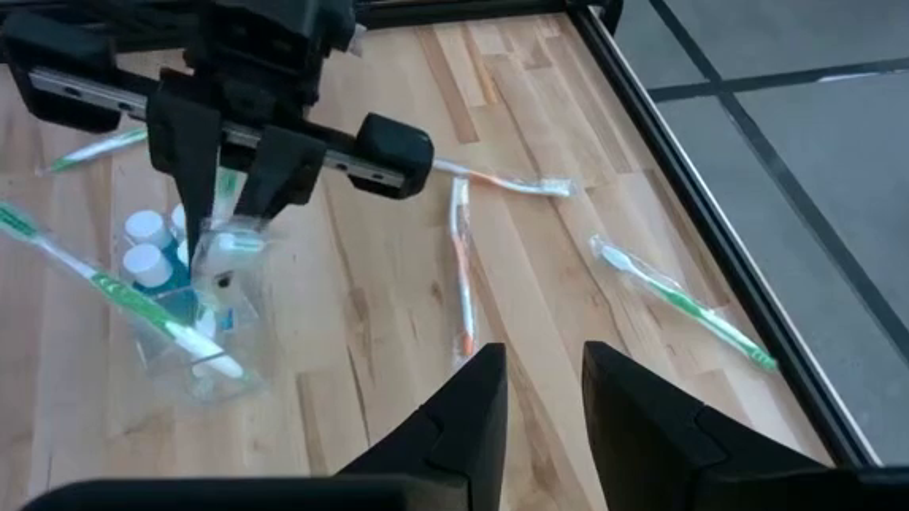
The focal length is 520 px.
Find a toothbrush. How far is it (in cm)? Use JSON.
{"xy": [619, 259], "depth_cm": 49.2}
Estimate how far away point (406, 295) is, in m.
0.455
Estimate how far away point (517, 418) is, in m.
0.415
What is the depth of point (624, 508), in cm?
9.0
